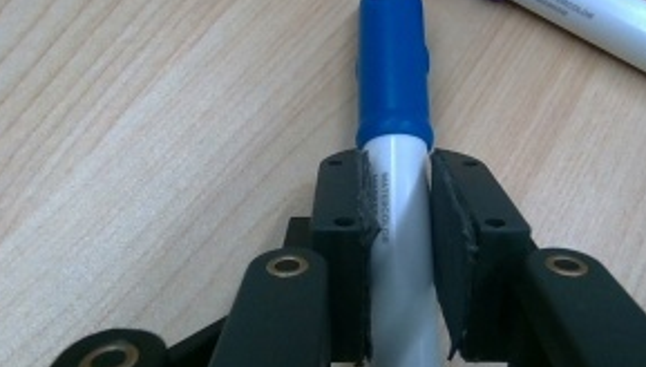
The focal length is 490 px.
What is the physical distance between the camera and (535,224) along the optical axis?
112 mm

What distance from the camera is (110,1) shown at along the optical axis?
13.6 centimetres

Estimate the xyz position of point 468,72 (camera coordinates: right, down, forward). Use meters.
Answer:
(0.039, -0.029, 0.128)

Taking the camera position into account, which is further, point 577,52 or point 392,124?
point 577,52

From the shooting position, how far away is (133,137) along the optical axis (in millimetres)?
121

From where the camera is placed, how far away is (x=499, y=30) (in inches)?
5.24

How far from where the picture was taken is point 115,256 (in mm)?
110

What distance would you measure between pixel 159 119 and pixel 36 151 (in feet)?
0.093

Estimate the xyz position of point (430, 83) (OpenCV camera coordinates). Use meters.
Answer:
(0.028, -0.026, 0.127)

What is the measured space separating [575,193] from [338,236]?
0.071m

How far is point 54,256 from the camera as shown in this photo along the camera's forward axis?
0.110 meters

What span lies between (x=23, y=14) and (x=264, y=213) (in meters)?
0.084

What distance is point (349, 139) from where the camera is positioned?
120mm

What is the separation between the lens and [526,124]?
12.2cm

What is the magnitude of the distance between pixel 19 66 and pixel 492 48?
0.121m

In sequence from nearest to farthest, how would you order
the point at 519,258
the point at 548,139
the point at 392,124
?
the point at 519,258, the point at 392,124, the point at 548,139

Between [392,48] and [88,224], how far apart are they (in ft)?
0.255

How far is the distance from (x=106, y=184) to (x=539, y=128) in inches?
4.20

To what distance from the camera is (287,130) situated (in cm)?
12.1

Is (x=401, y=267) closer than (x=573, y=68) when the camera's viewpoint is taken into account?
Yes

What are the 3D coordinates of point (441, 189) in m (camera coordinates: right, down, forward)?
(0.023, 0.001, 0.091)

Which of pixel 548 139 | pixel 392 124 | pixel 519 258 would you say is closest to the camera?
pixel 519 258

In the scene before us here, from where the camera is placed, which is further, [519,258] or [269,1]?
[269,1]
